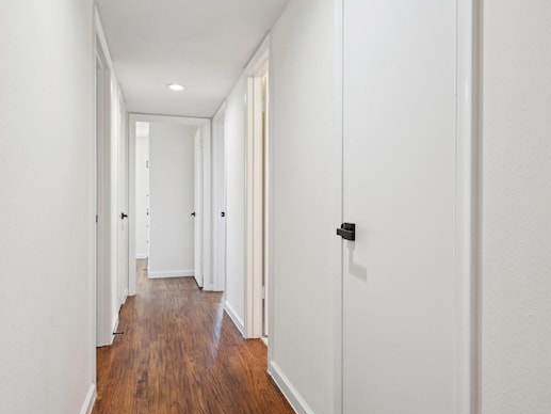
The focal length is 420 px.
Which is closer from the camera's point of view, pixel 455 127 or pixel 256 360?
pixel 455 127

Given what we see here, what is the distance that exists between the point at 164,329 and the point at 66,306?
2079mm

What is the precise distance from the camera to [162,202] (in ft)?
20.2

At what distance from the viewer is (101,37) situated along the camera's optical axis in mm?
2668

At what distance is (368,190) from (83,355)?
1635mm

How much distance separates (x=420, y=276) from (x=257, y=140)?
2.35m

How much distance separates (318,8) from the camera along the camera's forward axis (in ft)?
6.36

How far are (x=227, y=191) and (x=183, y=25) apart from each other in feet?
6.22

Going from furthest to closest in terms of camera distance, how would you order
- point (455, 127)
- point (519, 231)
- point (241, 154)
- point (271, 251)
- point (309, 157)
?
point (241, 154) > point (271, 251) > point (309, 157) > point (455, 127) > point (519, 231)

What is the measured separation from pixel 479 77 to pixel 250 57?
246 centimetres

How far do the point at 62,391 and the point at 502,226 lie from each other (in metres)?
1.62

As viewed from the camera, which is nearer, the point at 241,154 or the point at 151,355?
the point at 151,355

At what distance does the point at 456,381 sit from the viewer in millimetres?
1056

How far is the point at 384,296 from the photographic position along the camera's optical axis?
142cm

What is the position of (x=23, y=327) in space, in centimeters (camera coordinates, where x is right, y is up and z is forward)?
(-67, -32, 114)

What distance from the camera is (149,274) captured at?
241 inches

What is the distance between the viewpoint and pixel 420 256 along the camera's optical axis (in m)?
1.21

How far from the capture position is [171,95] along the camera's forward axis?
14.2ft

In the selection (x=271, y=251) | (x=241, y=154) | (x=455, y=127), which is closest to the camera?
(x=455, y=127)

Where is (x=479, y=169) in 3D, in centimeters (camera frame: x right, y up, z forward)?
(48, 9, 97)

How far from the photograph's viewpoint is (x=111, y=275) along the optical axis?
3.31 metres

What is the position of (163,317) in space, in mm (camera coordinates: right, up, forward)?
(-1068, -1053, 4032)

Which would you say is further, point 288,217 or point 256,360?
point 256,360
